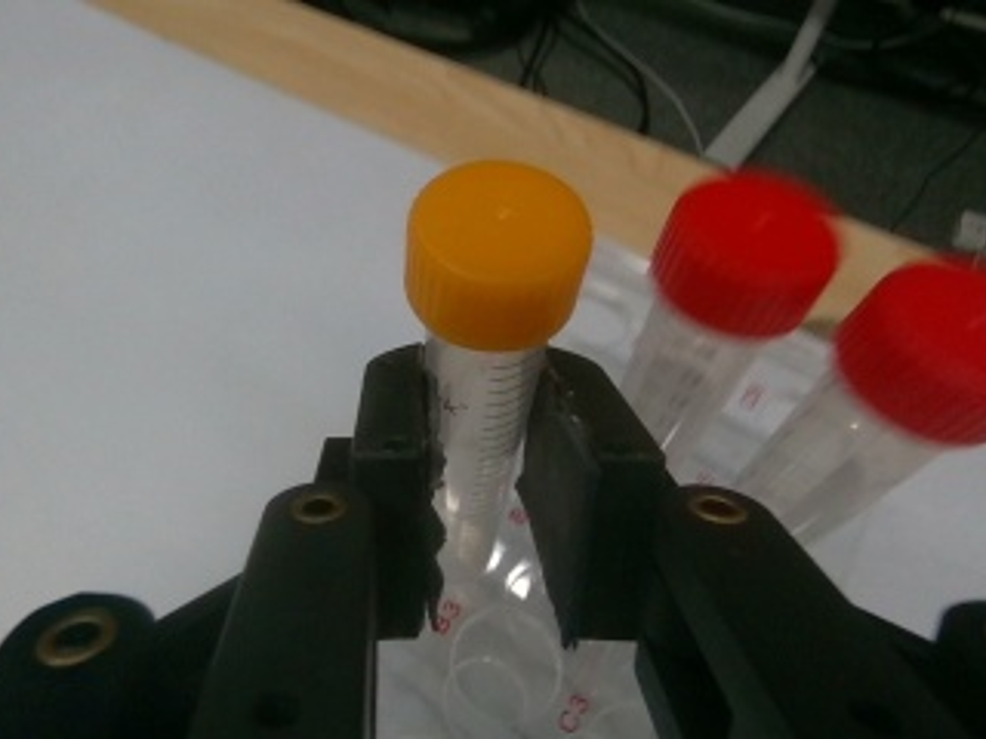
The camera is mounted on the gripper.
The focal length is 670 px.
[INFO] the cap @ column 747, row 254_width: 2.0 cm
[INFO] depth at the orange-capped tube @ column 500, row 235: 5.9 cm
